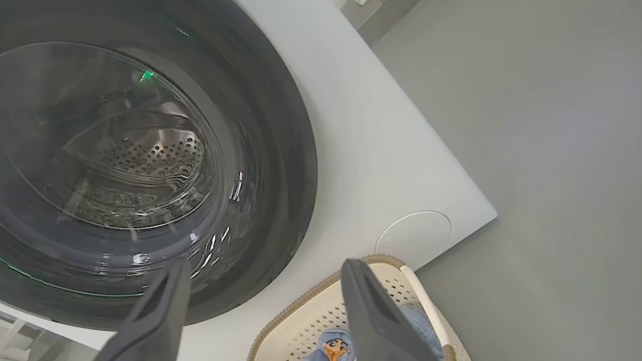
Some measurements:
(1) How much further from the lens than the point at x=375, y=87 is the point at x=608, y=12?
a. 0.164 m
b. 0.290 m
Solution: b
(2) In this picture, how far from the camera is the point at x=121, y=129?
a. 0.838 m
b. 0.430 m
Solution: b
(3) How far is the point at x=159, y=184 from me, looking through this camera?
a. 0.754 m
b. 0.484 m
Solution: b
